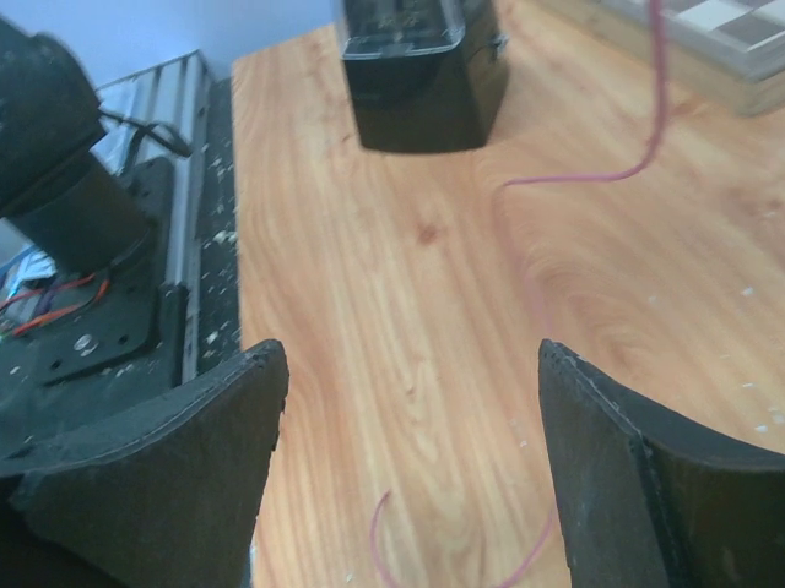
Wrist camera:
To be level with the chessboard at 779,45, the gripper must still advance 21.6 centimeters.
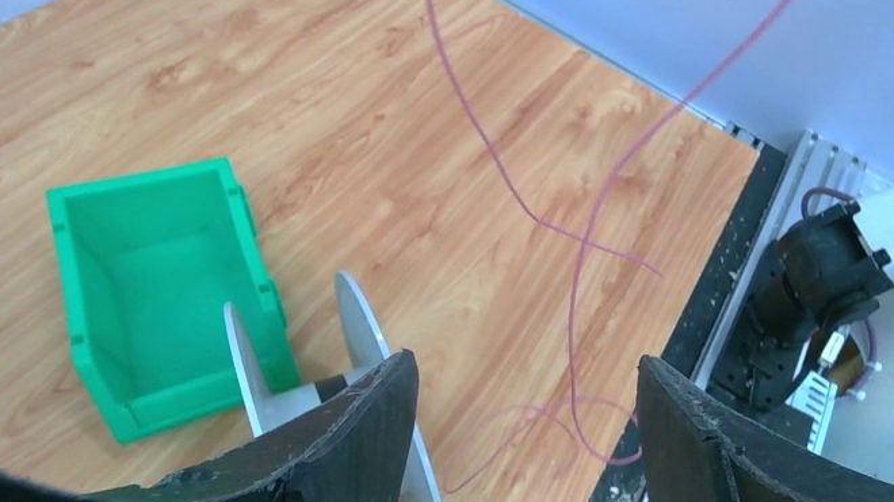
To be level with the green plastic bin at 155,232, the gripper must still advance 25.7 centimeters.
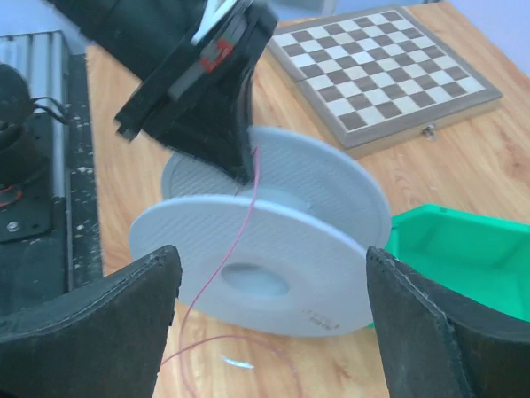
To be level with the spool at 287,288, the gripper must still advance 5.7 centimeters.
